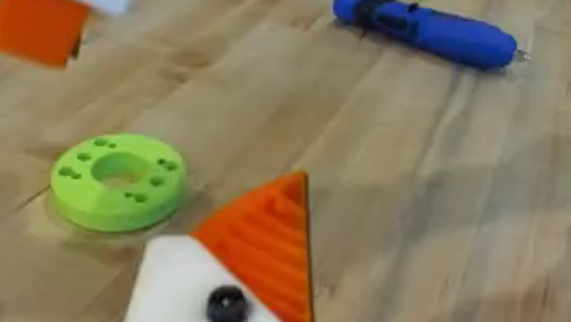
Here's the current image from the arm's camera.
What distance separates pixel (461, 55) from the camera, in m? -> The depth is 0.624 meters.
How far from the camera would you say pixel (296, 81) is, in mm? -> That's 575 millimeters.
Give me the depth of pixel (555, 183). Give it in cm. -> 48.1 centimeters or so.
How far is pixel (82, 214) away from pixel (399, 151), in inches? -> About 10.0 inches apart.
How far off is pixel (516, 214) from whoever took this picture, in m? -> Maybe 0.445 meters.
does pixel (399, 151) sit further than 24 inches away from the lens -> No.
